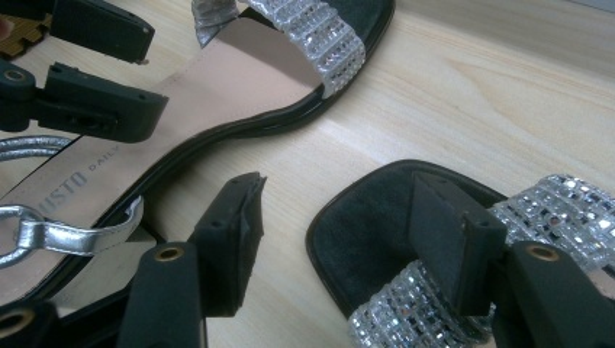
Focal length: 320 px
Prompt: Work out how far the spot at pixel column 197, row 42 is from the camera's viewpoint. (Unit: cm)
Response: 21.1cm

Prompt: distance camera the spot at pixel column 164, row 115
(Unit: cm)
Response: 16.5cm

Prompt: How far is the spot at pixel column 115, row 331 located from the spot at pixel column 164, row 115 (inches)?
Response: 5.0in

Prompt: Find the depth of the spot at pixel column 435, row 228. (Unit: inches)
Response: 3.2in

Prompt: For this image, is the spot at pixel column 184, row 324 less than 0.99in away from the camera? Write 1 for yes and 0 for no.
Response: 0

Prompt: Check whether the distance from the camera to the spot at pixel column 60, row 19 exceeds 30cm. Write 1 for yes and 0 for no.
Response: 0

